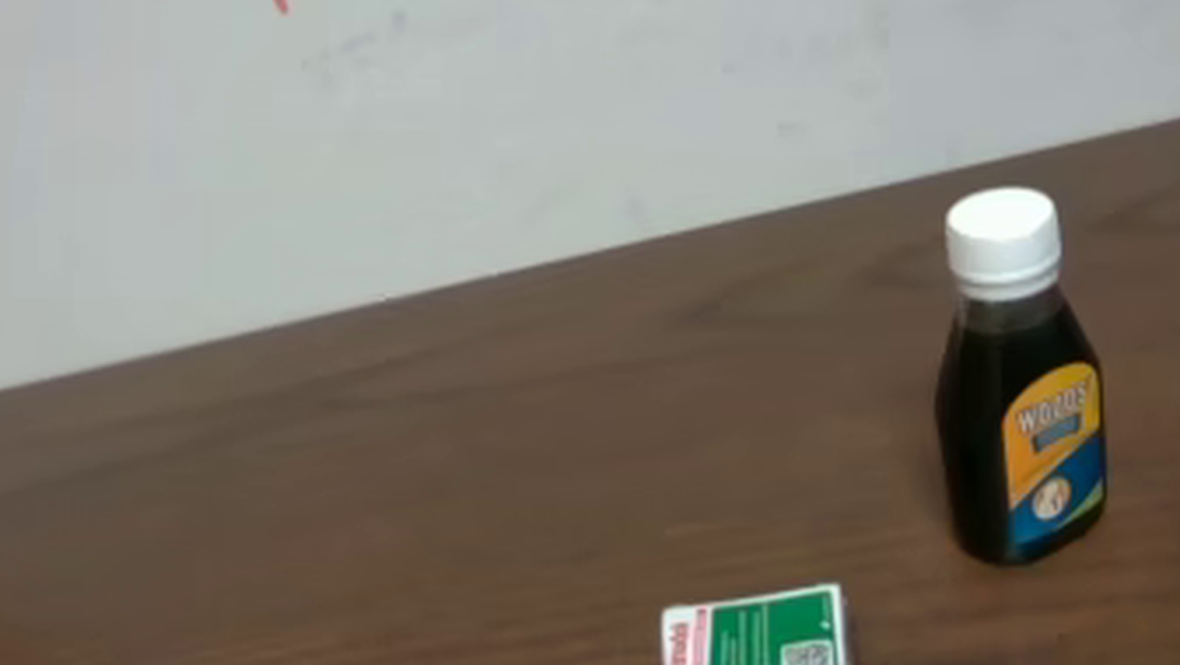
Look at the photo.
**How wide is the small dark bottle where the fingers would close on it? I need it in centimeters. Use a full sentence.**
The real-world width of the small dark bottle is close to 4.5 cm.

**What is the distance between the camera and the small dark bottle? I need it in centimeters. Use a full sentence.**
From the viewpoint of this photo, the small dark bottle is 31.5 cm away.

